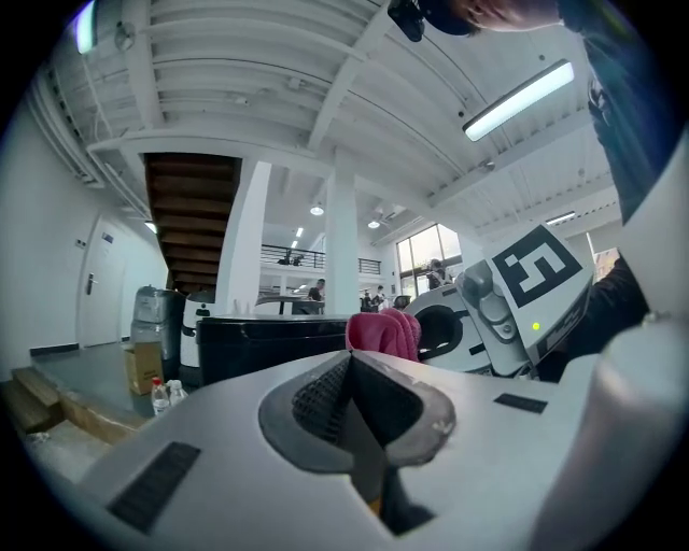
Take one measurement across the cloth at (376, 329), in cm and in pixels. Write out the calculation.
Physical size ≈ 6.9 cm
Edges: (347, 324), (420, 337)
Apparent size = √((420 - 347)² + (337 - 324)²) = 74 px
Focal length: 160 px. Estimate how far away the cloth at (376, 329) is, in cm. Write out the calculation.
Distance from the camera = focal length × physical size / apparent size = 160 × 6.9 / 74 = 14.9 cm
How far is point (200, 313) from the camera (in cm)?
139.5
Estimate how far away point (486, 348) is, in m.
0.10
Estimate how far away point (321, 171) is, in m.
1.58
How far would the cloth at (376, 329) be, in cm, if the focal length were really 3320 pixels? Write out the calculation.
Distance from the camera = focal length × physical size / apparent size = 3320 × 6.9 / 74 = 309.6 cm
